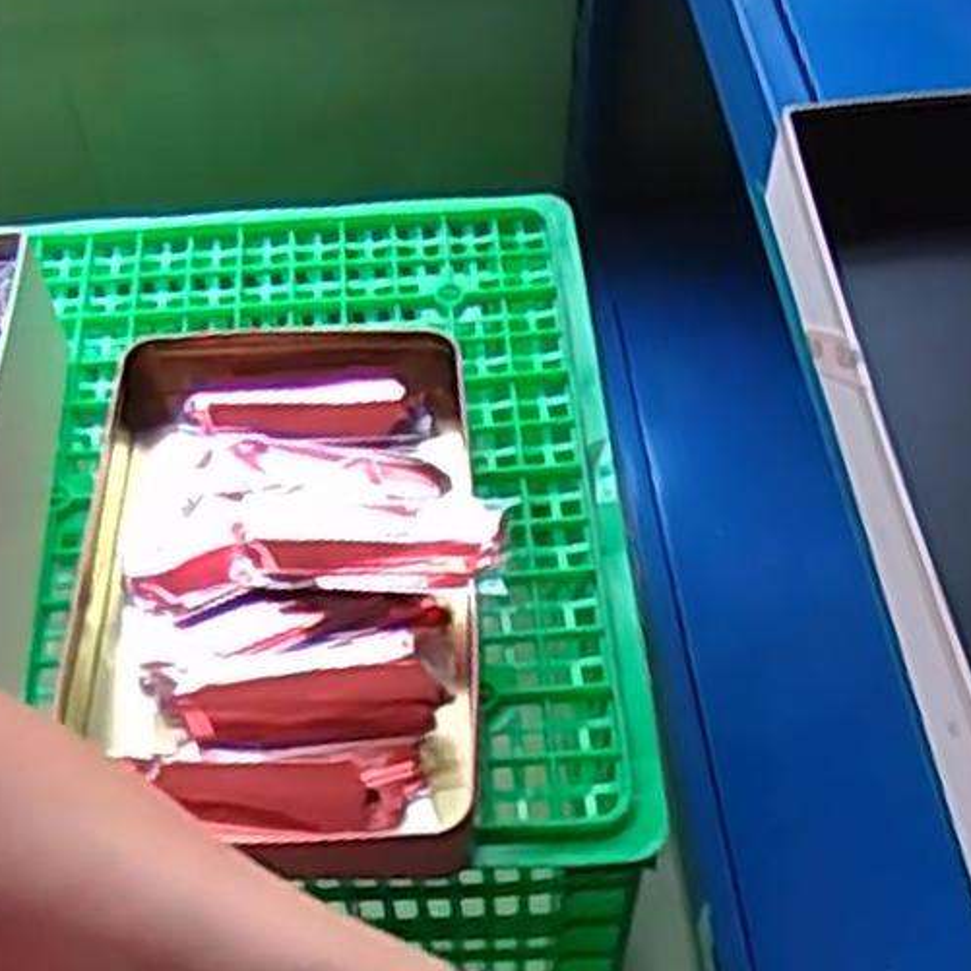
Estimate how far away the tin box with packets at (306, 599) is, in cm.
74.3
